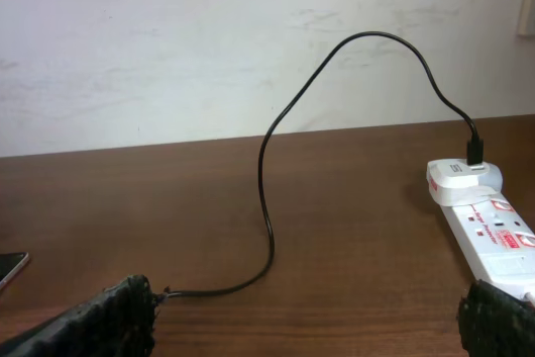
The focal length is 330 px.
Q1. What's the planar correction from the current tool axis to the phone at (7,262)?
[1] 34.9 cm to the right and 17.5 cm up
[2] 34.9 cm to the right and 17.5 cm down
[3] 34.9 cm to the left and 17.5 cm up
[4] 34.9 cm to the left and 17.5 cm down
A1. [4]

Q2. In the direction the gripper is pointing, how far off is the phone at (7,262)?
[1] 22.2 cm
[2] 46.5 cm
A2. [1]

